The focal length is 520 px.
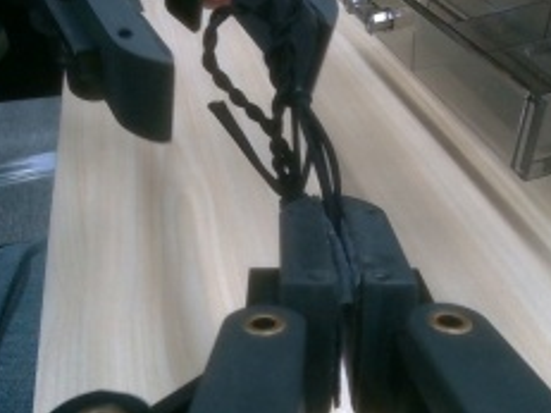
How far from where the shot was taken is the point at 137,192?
27.2 cm

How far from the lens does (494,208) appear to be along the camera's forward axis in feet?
0.83

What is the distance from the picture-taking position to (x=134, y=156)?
11.64 inches

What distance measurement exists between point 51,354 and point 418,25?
197mm

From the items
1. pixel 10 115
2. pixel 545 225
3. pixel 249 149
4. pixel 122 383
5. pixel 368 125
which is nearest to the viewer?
pixel 122 383

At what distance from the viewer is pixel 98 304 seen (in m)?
0.22

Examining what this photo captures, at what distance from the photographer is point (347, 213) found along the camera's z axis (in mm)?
94

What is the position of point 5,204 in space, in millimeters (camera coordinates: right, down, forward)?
(-673, -6, 1296)

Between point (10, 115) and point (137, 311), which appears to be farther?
point (10, 115)

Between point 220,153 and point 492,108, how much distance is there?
6.23 inches

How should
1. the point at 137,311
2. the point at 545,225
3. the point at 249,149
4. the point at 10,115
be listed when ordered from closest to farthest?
the point at 137,311, the point at 545,225, the point at 249,149, the point at 10,115

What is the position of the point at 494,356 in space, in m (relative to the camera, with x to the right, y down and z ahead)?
(0.027, 0.018, 0.063)

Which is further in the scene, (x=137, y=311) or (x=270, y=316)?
(x=137, y=311)

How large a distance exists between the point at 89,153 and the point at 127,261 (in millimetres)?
91

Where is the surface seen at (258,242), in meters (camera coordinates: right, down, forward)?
(-0.008, 0.017, 0.243)

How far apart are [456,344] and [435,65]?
164 mm

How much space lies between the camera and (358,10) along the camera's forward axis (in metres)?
0.24

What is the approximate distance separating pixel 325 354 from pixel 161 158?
0.23m

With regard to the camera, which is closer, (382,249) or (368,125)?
(382,249)

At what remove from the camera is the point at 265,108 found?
325mm

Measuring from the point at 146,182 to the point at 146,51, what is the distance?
14.7cm

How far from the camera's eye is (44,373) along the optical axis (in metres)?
0.20

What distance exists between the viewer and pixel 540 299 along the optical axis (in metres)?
0.21
